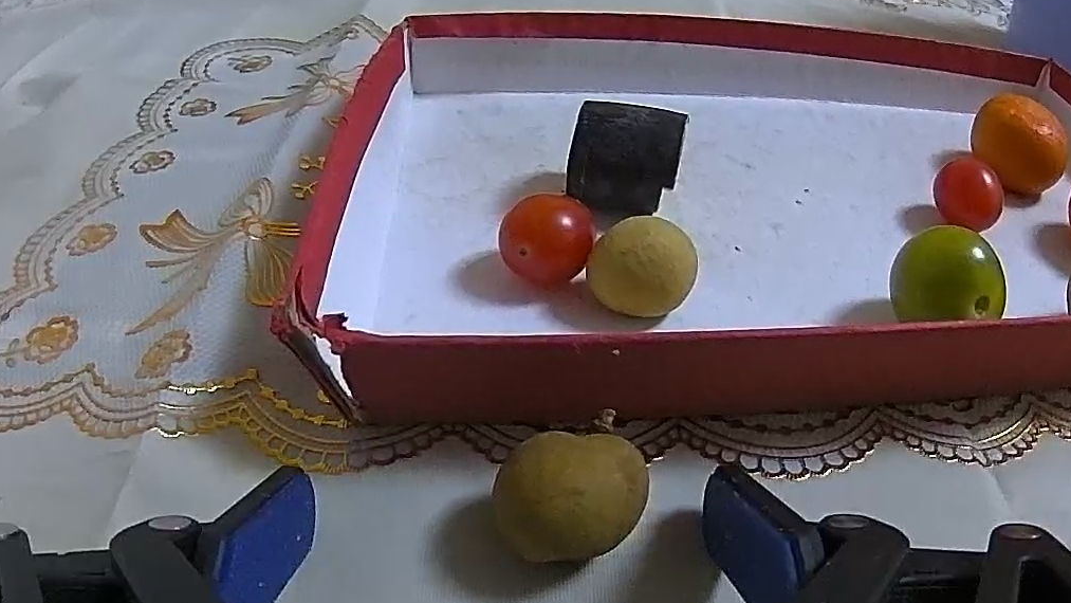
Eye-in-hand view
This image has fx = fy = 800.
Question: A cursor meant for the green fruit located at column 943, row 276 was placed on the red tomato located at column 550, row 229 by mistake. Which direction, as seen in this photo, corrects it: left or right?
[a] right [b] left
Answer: a

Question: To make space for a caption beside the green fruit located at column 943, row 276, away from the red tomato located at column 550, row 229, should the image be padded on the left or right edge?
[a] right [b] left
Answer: a

